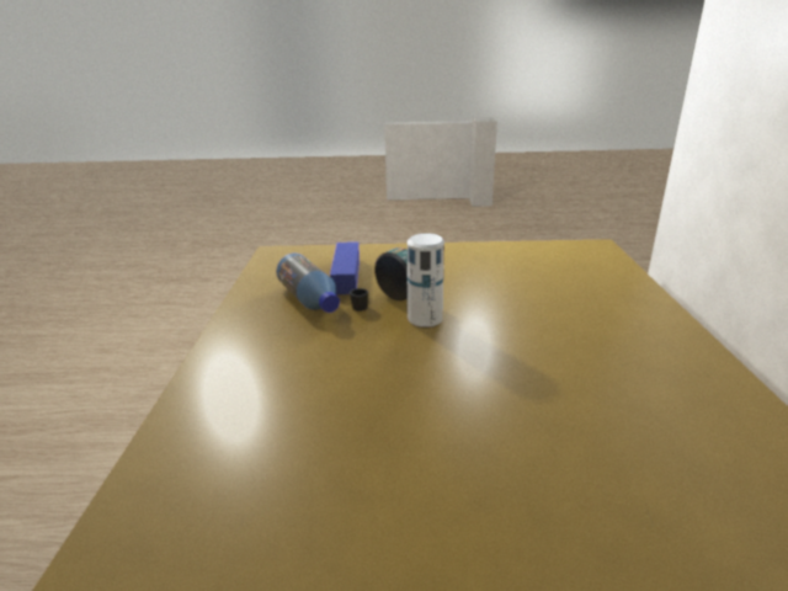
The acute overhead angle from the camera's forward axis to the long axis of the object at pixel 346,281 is 1 degree.
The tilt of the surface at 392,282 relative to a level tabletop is 90 degrees.
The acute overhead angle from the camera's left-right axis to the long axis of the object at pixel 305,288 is 59 degrees.
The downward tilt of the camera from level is 26 degrees.
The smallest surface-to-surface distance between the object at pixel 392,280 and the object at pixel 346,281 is 0.033 m.
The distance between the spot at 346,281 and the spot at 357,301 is 0.068 m.
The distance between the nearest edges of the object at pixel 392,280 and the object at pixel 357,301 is 0.036 m.
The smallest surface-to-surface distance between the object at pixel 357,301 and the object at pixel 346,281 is 0.036 m.
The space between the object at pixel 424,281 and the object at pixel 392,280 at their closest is 0.022 m.
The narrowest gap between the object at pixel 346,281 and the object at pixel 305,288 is 0.007 m.
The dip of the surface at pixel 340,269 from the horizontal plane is 2 degrees.
